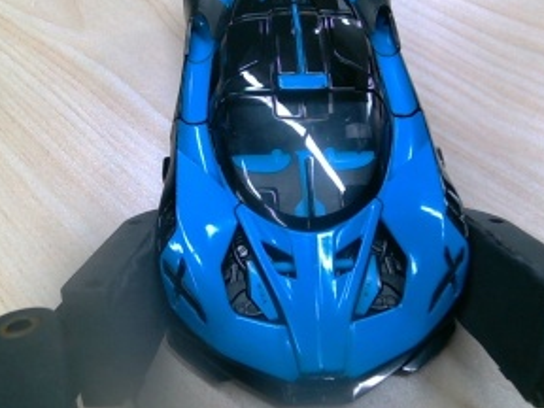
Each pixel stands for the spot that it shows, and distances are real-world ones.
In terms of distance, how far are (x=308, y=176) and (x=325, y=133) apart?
0.40 inches

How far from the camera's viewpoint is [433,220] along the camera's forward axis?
0.252ft

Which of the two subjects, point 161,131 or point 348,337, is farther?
point 161,131

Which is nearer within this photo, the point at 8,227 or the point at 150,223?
the point at 150,223

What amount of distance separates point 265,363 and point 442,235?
0.04 metres

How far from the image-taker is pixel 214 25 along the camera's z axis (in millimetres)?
104

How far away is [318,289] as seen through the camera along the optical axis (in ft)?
0.24

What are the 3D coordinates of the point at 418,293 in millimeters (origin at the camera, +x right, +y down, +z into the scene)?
(26, 16, 72)

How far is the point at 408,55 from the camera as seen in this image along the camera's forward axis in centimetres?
14.9

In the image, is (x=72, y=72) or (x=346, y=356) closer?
(x=346, y=356)

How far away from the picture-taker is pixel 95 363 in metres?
0.06

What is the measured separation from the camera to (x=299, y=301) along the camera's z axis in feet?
0.24

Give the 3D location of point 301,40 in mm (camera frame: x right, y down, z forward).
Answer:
(6, -35, 90)

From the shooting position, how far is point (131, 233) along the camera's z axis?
0.08m

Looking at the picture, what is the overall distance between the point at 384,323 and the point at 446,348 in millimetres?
35

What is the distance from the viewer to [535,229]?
11.2 centimetres

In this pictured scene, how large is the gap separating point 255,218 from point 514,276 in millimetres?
46

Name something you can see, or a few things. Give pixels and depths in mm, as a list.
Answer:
- car [308, 174]: 82 mm
